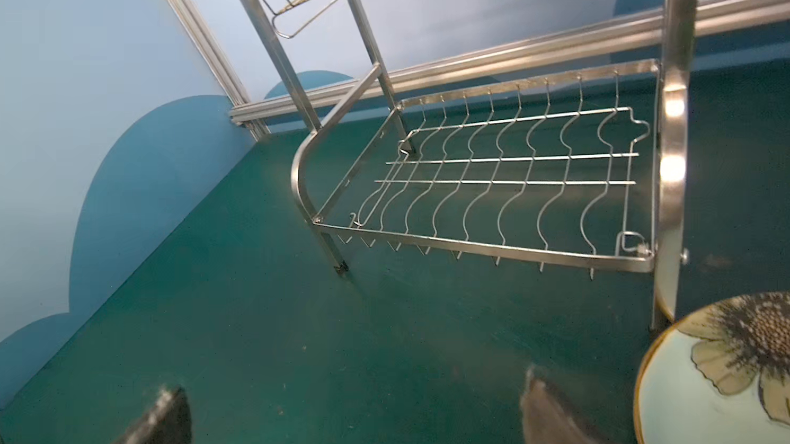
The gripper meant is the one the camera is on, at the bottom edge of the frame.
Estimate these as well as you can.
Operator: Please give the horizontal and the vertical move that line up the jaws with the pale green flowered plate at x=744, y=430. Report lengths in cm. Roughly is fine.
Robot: 23 cm right, 12 cm down
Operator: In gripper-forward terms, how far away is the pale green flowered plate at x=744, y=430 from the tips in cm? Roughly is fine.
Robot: approximately 7 cm
